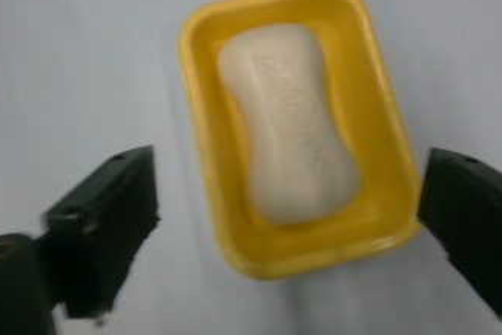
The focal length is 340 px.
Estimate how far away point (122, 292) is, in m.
0.171
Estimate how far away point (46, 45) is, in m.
0.190
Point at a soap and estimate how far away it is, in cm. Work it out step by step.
Pixel: (303, 169)
Edges: (256, 27), (315, 218)
Size in pixels = sqrt((315 - 256)^2 + (218 - 27)^2) = 200 px
Physical size: about 8.9 cm
Distance = focal length * physical size / size in pixels = 340 * 8.9 / 200 = 15.1 cm
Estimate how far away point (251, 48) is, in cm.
14.9
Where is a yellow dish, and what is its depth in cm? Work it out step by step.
Pixel: (269, 251)
Edges: (199, 150), (397, 109)
Size in pixels = sqrt((397 - 199)^2 + (150 - 109)^2) = 202 px
Physical size: about 9.2 cm
Distance = focal length * physical size / size in pixels = 340 * 9.2 / 202 = 15.5 cm
